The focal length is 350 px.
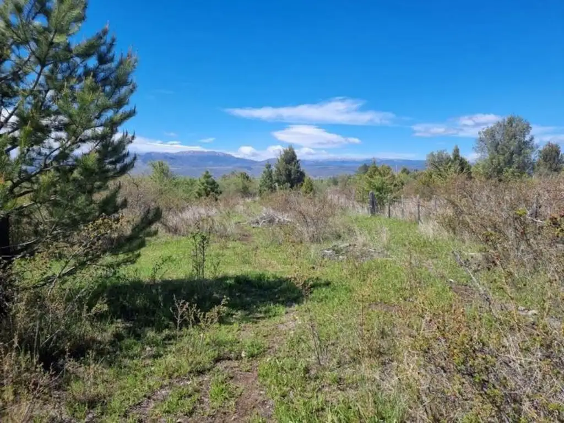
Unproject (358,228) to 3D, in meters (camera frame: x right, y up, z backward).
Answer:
(2.40, -0.53, -10.96)

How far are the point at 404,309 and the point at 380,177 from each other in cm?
1522

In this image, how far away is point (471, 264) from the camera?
5977mm

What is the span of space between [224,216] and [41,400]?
1128 cm

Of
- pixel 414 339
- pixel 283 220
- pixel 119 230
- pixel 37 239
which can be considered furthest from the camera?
pixel 283 220

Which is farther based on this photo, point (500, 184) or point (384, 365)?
point (500, 184)

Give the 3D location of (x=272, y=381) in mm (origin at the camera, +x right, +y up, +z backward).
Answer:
(-89, -1563, -3225)

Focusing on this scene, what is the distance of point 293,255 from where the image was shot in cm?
683

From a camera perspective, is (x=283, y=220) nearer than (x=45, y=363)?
No

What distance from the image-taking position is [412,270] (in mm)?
5438

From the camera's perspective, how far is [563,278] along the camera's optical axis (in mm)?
2631

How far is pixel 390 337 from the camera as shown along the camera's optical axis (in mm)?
3664

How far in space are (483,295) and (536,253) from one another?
122 inches

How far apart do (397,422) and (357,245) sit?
6.24 meters

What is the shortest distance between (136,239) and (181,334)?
5.65 feet

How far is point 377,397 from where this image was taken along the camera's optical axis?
2723 millimetres

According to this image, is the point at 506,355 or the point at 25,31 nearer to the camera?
the point at 506,355

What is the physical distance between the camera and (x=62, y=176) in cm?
389

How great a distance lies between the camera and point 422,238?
904cm

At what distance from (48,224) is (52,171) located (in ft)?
1.96

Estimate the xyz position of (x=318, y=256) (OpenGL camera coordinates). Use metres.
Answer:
(0.84, -1.06, -8.15)

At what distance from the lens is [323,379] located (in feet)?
10.5

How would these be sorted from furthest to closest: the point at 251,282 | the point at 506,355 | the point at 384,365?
the point at 251,282 > the point at 384,365 > the point at 506,355
